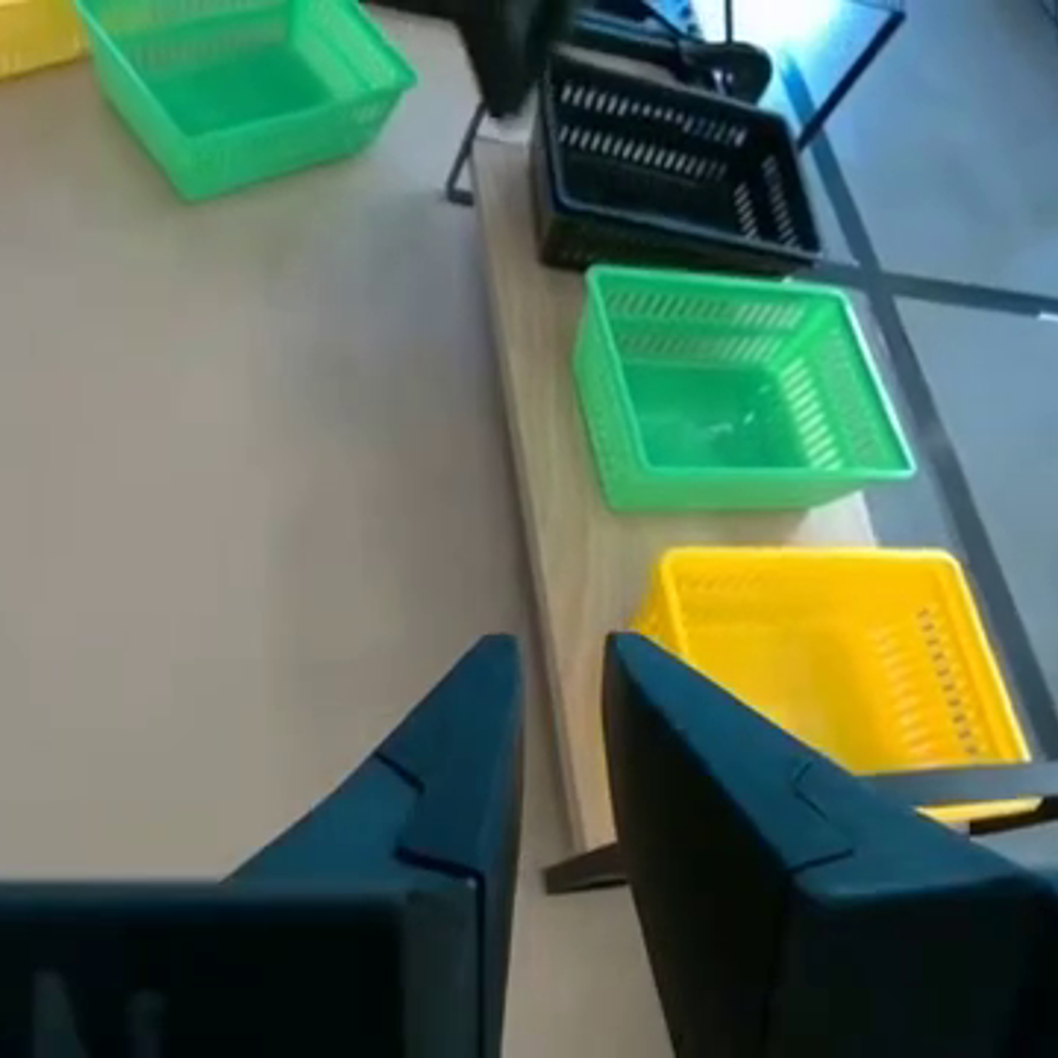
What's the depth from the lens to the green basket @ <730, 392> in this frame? 513 mm.
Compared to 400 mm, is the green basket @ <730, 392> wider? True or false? False.
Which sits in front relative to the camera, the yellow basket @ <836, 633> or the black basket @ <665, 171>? The yellow basket.
